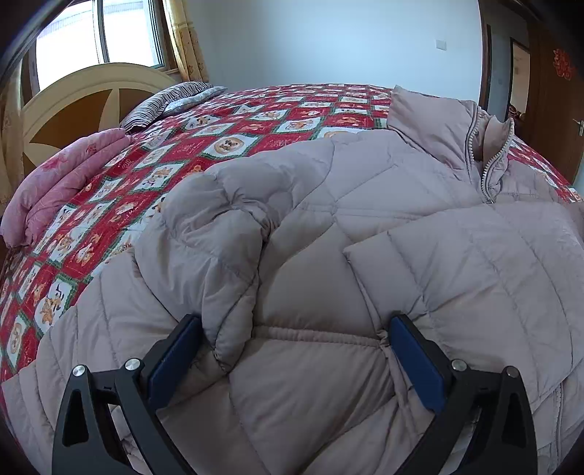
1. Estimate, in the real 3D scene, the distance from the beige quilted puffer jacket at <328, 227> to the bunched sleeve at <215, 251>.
approx. 69 mm
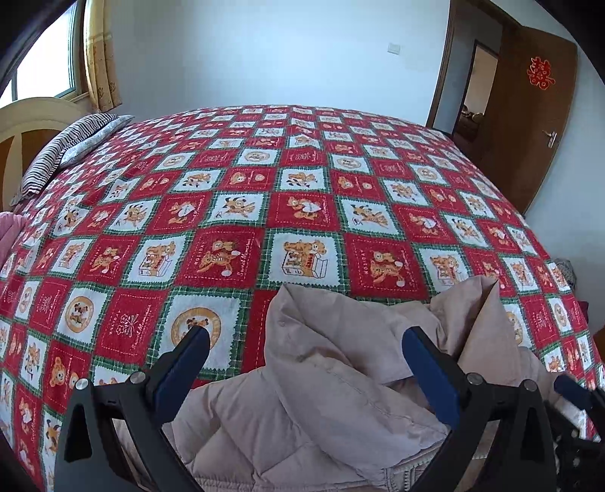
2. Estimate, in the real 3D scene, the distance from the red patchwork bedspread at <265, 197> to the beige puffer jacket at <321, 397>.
approx. 304 mm
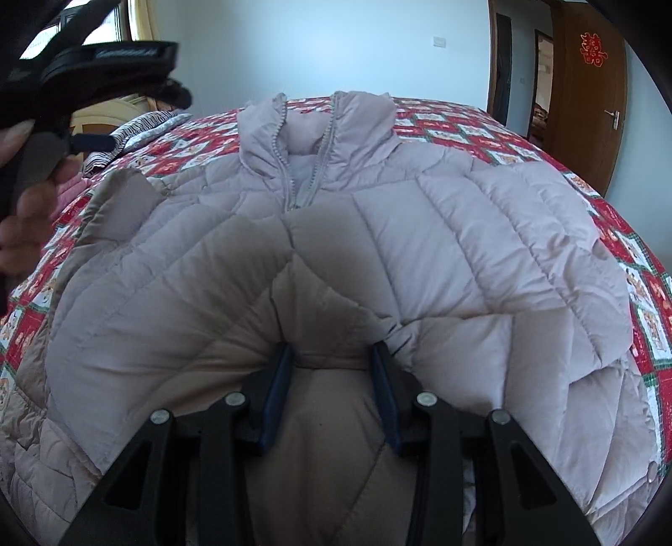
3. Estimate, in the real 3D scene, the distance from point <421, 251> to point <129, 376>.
approx. 153 mm
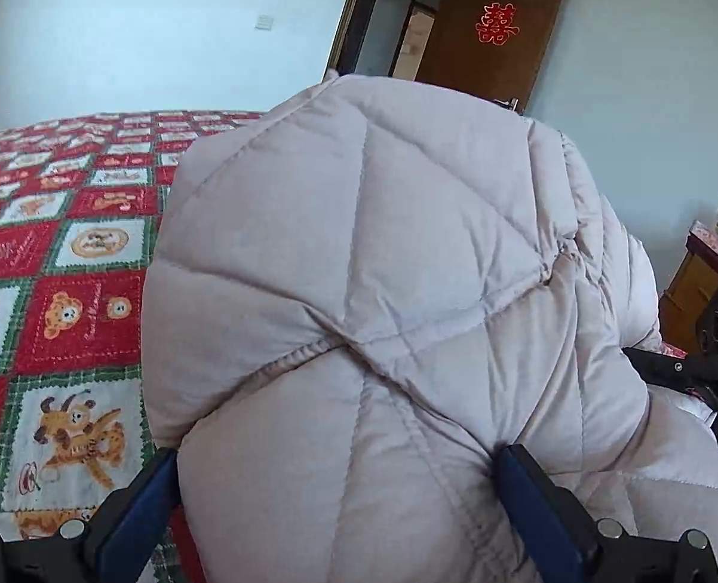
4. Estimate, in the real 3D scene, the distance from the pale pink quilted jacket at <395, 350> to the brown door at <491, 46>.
approx. 2546 mm
